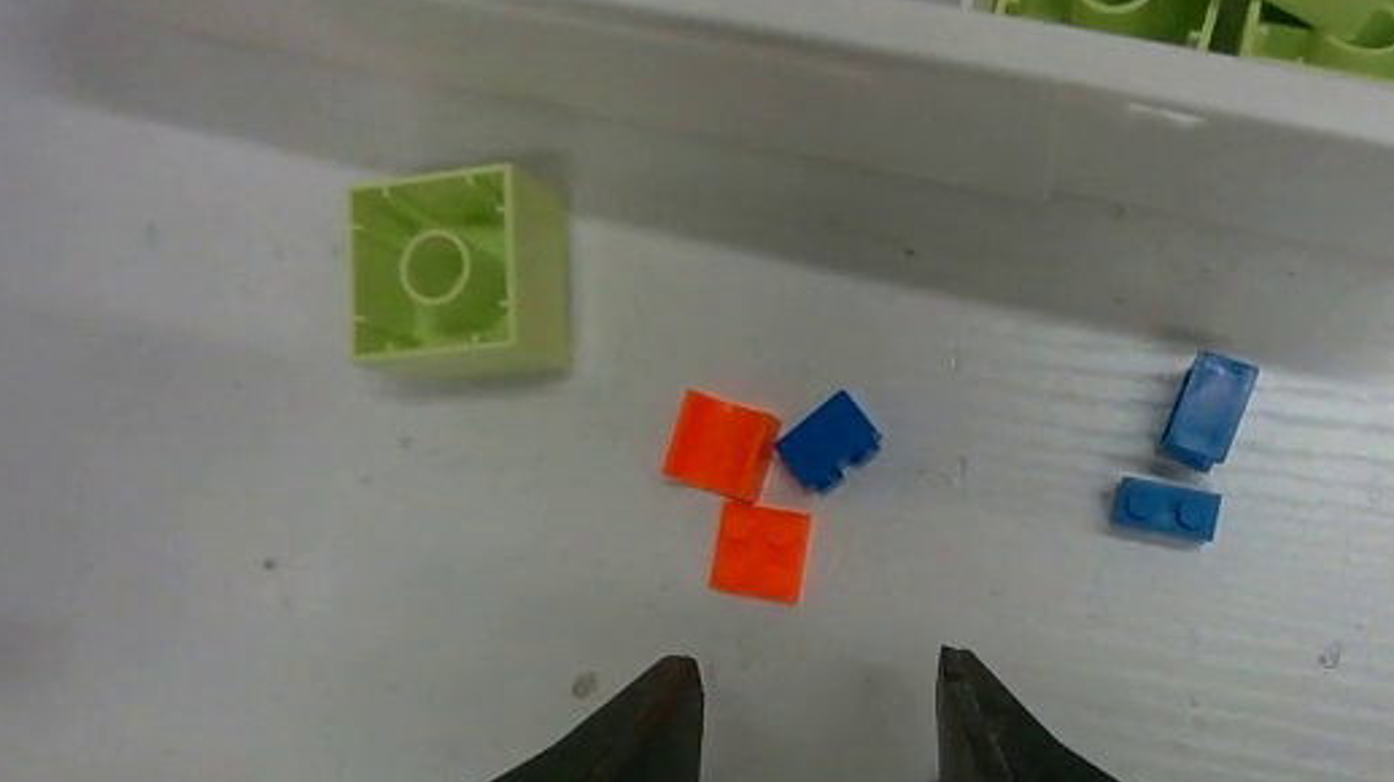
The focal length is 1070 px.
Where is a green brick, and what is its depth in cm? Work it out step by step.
Position in the image: (457, 249)
Edges: (351, 269), (567, 269)
Apparent size = 567 - 351 = 216 px
Actual size ~ 3.6 cm
Depth = focal length * actual size / apparent size = 1070 * 3.6 / 216 = 17.8 cm
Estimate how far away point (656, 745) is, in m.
0.112
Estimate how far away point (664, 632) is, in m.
0.193
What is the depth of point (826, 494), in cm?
18.8
